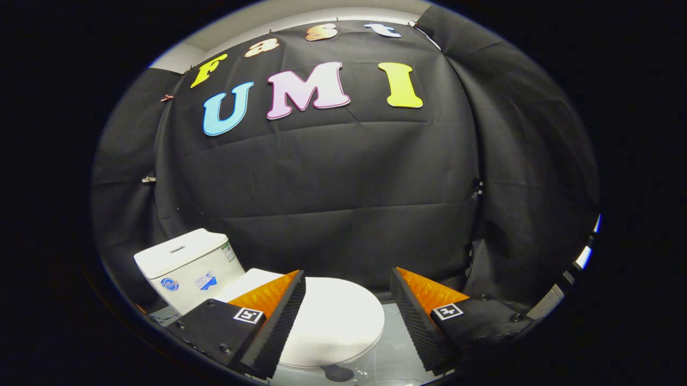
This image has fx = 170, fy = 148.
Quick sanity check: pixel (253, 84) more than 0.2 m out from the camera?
Yes.
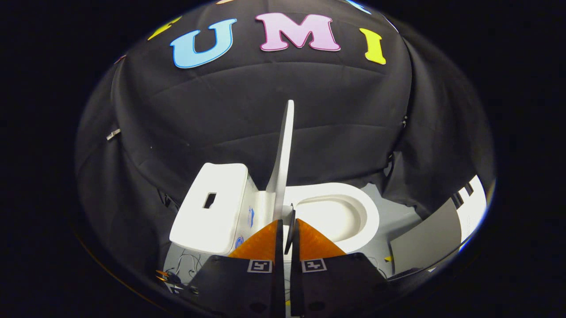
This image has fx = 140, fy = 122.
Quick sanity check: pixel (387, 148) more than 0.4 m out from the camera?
Yes.
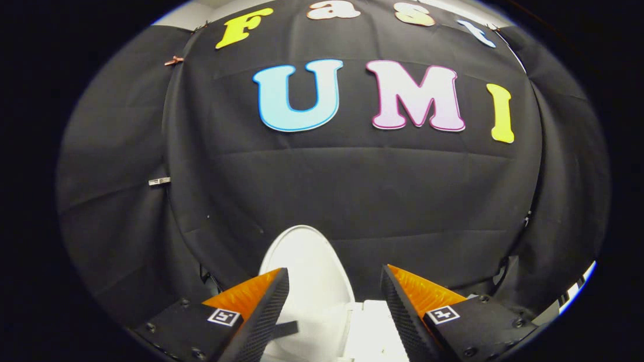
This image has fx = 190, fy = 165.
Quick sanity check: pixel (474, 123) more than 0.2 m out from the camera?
Yes.
